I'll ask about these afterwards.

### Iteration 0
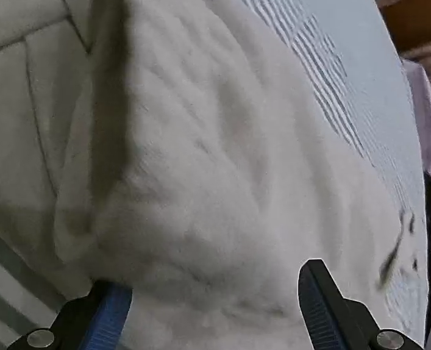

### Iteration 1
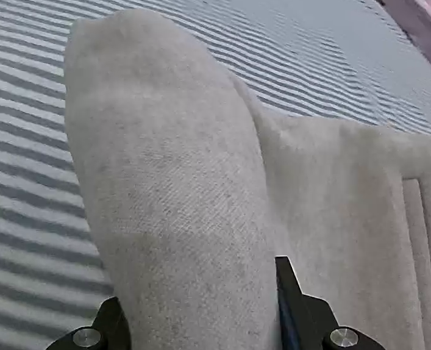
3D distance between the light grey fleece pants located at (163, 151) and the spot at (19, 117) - 21.5 centimeters
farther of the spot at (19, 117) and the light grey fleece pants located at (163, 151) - The spot at (19, 117)
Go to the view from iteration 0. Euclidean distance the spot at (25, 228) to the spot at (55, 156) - 3.0 centimeters
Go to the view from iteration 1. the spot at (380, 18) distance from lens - 114.5 centimeters
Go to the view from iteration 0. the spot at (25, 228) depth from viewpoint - 12.6 centimeters
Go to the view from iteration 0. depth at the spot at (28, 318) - 12.9 centimeters
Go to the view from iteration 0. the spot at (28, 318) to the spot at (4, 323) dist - 1.1 centimeters
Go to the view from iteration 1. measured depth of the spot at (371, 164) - 16.5 centimeters
